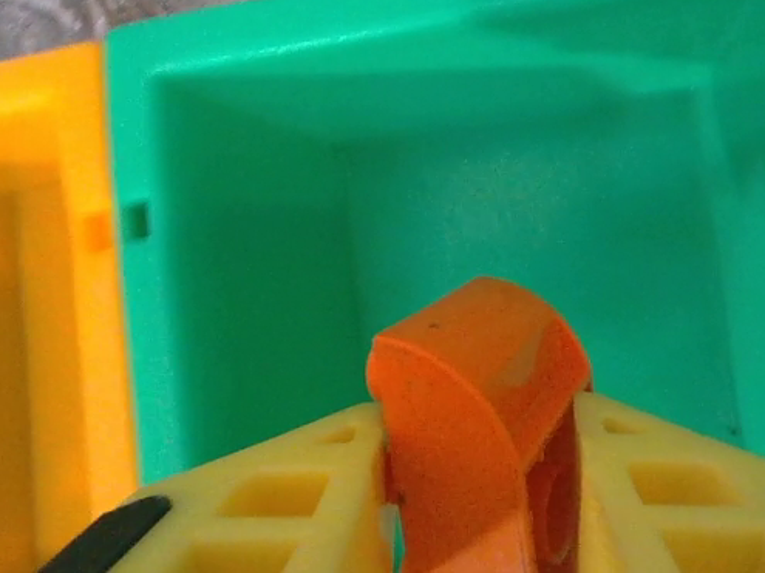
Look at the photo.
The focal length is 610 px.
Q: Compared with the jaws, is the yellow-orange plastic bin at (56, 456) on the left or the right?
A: Left.
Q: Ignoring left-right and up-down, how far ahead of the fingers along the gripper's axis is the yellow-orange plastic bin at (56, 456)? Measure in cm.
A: 7.3 cm.
